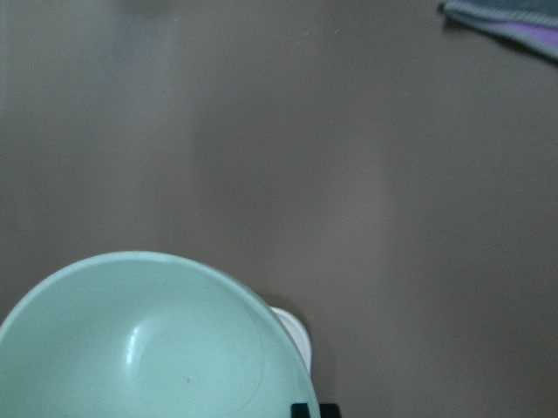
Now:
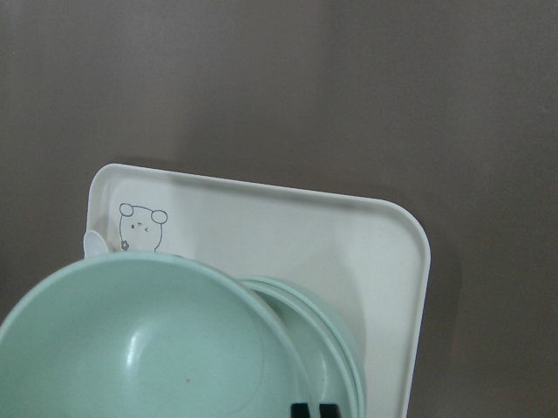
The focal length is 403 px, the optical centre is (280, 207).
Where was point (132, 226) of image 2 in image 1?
hidden
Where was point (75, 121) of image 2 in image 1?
[49, 232]
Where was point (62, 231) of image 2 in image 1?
hidden
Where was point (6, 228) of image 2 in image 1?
out of view
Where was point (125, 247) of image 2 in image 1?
hidden
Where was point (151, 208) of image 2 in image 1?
hidden
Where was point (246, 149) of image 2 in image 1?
hidden
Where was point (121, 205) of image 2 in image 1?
hidden
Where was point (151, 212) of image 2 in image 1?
hidden
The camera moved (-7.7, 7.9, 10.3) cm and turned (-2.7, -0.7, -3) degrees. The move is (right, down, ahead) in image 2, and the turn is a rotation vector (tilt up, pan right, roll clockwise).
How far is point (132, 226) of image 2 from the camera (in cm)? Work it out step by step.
Match in image 1: hidden, so can't triangulate
Estimated depth ~ 36.7 cm
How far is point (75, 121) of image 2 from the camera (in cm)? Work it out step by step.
Match in image 1: (49, 232)
Lens distortion: small
Without the rotation = (49, 232) rotated by (2.7, 0.7, 3) degrees = (55, 201)
Parallax in y = 201 - 121 = 80 px
Pixels from centre = 201 - 207 = -6 px
Depth = (focal length * move down - pixels from centre * move ahead) / parallax = (403 * 7.9 - (-6) * 10.3) / 80 = (3183.7 - (-61.8)) / 80 = 3245.5 / 80 = 40.6 cm
